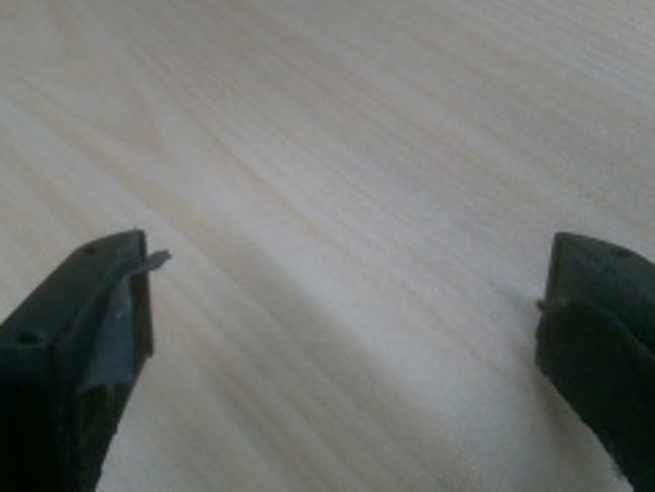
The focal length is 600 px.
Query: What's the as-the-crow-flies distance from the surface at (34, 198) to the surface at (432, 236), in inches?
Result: Approximately 3.9 in.
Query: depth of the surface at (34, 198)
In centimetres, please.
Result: Depth: 14.6 cm.
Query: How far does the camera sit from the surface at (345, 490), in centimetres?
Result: 10.9 cm, roughly.
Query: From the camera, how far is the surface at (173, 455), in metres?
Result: Roughly 0.116 m from the viewpoint.
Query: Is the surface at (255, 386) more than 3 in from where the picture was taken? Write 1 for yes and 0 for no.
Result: 1
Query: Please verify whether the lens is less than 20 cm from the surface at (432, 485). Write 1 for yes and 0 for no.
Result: 1
